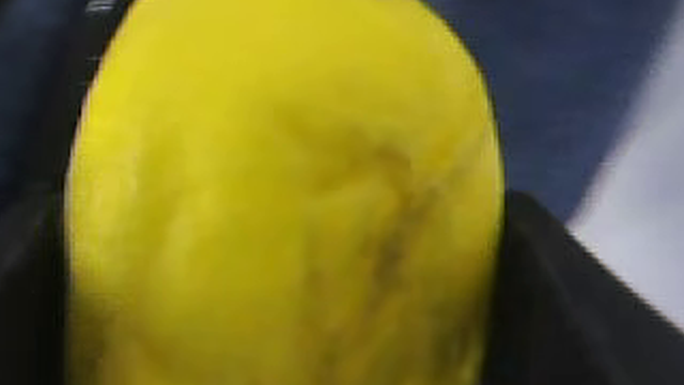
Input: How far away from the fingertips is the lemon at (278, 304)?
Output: 2.2 cm
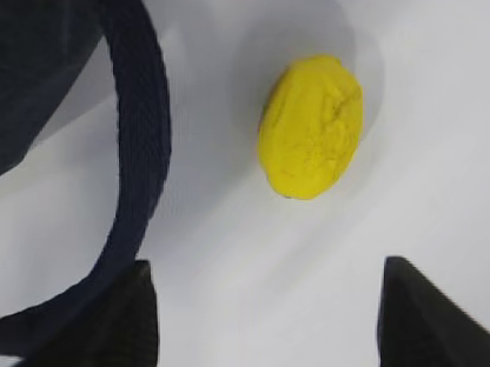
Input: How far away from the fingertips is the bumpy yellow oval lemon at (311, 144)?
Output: 16.2 cm
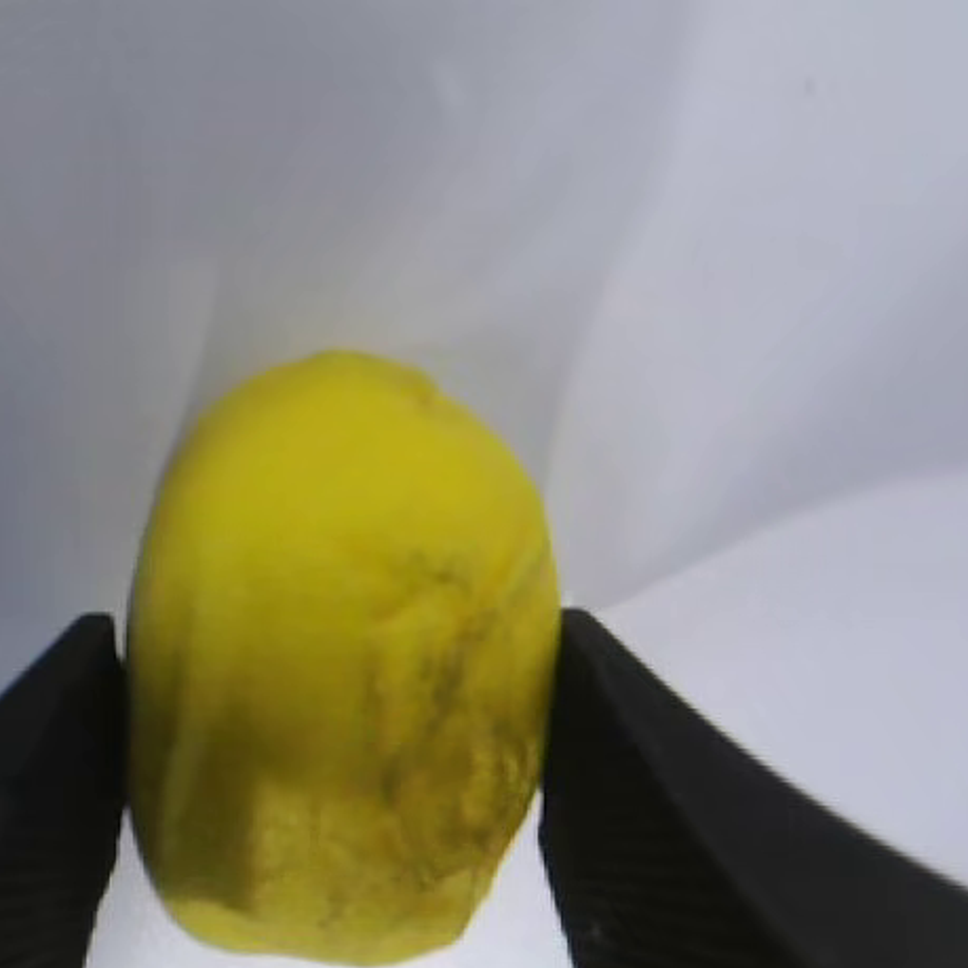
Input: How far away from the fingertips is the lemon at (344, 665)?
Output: 2.5 cm
